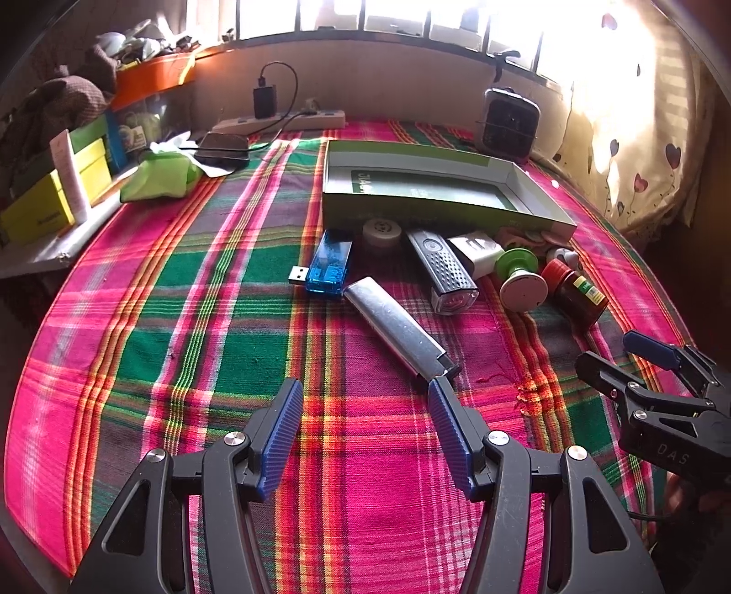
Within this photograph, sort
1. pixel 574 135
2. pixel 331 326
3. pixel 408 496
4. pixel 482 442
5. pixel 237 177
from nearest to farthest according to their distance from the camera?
pixel 482 442
pixel 408 496
pixel 331 326
pixel 237 177
pixel 574 135

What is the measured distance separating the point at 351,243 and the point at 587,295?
0.174 meters

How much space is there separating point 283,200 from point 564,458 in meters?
0.275

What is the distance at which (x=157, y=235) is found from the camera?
0.680 feet

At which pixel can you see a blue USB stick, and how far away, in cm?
(329, 267), 17.1 cm

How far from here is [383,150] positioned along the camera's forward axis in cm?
29.0

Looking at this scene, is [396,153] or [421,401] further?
[396,153]

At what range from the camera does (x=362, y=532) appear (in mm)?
91

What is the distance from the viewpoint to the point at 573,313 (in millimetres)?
167

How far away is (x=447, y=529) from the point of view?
0.300 ft

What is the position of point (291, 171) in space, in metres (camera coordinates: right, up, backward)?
(-0.084, 0.160, -0.288)

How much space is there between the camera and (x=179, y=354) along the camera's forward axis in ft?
0.451

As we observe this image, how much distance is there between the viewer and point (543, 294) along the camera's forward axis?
0.160 metres

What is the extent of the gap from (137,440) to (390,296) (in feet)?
0.548

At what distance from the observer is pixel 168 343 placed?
0.141 meters

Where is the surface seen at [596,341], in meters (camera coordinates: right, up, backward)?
(0.182, -0.024, -0.165)

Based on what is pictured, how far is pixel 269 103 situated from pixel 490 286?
0.509m

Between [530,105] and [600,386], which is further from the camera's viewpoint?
[530,105]
